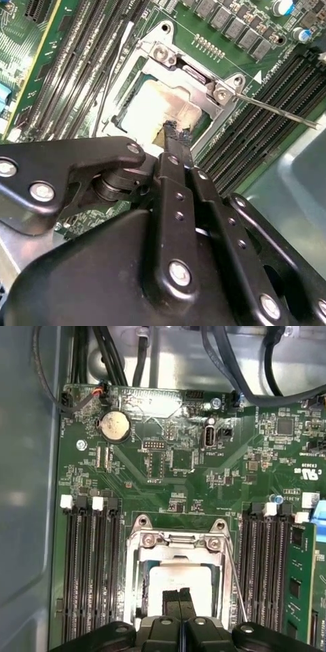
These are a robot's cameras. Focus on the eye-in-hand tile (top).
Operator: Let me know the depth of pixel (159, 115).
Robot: 177 mm
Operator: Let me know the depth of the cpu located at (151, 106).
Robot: 173 mm
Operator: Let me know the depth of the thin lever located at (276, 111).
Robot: 180 mm
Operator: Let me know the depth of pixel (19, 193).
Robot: 64 mm
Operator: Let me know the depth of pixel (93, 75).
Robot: 167 mm
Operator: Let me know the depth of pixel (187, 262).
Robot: 67 mm
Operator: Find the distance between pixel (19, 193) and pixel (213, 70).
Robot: 142 mm
